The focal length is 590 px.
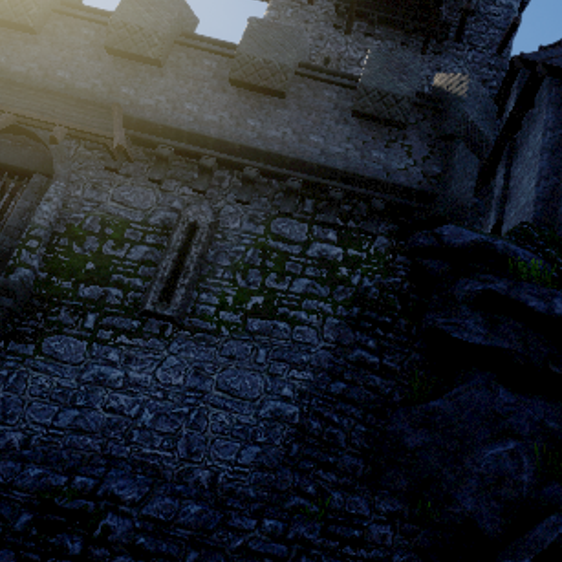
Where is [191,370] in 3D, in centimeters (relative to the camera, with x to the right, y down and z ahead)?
(-170, 178, 1241)

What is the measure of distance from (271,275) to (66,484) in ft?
17.6

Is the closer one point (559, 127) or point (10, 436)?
point (10, 436)

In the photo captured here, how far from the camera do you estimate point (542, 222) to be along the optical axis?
42.8 feet

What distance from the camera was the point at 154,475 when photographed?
38.5 ft

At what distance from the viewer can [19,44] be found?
1502 cm

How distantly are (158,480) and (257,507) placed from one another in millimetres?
1899

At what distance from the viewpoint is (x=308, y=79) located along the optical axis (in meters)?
14.4

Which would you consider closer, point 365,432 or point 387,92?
point 365,432

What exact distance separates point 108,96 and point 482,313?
9832 mm

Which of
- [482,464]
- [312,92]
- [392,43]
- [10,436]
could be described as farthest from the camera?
[392,43]

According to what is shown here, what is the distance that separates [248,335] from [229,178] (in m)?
3.80

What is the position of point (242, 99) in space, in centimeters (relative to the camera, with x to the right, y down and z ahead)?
(-83, -433, 1426)

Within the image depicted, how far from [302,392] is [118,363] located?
146 inches

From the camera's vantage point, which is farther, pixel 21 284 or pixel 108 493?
pixel 21 284

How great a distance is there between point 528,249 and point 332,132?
5345mm

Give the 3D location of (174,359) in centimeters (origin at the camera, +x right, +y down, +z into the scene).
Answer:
(-203, 156, 1251)

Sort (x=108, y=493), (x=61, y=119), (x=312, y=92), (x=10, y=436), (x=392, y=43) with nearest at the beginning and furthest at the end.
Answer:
(x=108, y=493), (x=10, y=436), (x=61, y=119), (x=312, y=92), (x=392, y=43)

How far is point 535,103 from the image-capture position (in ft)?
51.4

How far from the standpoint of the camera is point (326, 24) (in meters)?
22.7

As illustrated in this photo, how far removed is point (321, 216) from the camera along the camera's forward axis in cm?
1350

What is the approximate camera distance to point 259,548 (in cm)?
1080

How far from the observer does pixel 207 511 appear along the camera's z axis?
11199 millimetres
